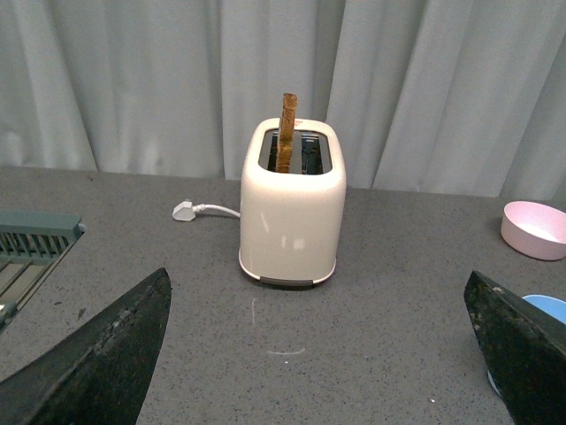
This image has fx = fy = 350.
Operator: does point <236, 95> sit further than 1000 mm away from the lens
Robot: No.
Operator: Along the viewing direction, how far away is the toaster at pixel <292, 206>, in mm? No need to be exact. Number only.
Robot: 404
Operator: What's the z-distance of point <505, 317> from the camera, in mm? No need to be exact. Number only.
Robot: 83
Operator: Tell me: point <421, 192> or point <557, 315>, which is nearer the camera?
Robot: point <557, 315>
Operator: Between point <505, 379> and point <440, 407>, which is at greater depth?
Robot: point <440, 407>
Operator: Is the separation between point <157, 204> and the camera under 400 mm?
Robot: No.
